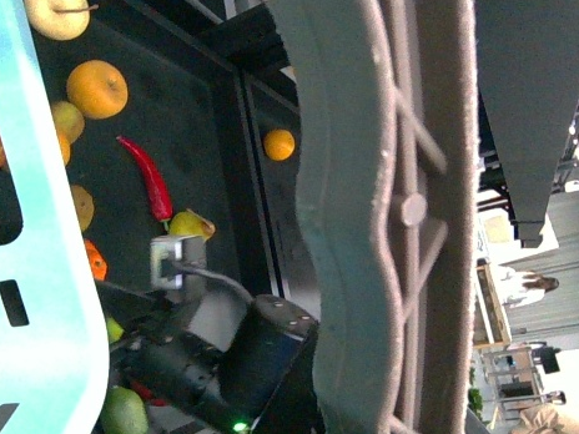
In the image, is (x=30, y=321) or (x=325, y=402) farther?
(x=30, y=321)

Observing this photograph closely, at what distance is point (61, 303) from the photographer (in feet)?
0.749

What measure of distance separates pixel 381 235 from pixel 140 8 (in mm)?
856

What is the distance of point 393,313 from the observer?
63 millimetres

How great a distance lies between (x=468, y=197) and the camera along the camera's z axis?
0.065 m

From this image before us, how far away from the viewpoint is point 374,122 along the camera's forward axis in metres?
0.062

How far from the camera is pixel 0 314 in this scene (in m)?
0.235

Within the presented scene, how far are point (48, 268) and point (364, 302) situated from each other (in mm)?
201

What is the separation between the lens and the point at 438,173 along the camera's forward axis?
66 millimetres

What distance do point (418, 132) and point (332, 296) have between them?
0.95 inches

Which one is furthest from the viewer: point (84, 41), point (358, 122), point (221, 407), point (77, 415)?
point (84, 41)

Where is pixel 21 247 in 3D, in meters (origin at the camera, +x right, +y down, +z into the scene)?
(-0.121, 0.014, 0.227)

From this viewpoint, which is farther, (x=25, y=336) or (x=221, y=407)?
(x=221, y=407)

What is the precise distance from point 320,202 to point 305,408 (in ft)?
0.101

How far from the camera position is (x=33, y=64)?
210mm

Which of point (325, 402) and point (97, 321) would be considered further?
point (97, 321)

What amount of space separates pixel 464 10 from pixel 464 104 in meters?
0.011

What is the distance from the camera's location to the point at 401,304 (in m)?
0.064

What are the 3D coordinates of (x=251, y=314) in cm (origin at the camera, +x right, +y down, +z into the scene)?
(-2.6, 6.9, 34.8)

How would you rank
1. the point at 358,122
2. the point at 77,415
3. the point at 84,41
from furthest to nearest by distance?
the point at 84,41 → the point at 77,415 → the point at 358,122

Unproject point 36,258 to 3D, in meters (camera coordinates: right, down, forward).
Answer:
(-0.114, 0.019, 0.226)

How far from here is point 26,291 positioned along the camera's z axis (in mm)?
230
